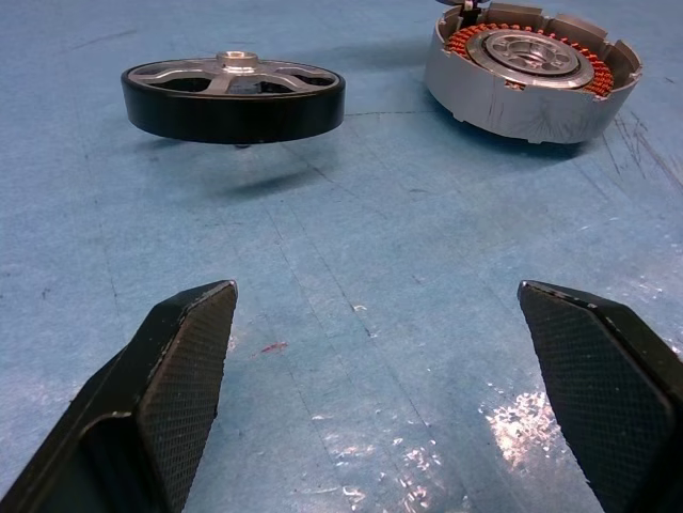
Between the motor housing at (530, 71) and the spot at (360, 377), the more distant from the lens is the motor housing at (530, 71).
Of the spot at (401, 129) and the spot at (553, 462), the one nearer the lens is the spot at (553, 462).
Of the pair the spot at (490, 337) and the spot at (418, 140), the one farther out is the spot at (418, 140).
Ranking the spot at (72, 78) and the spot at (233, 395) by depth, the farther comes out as the spot at (72, 78).
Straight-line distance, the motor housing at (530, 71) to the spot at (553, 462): 16.0 centimetres.
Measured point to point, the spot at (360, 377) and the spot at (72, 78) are 20.8 centimetres apart.
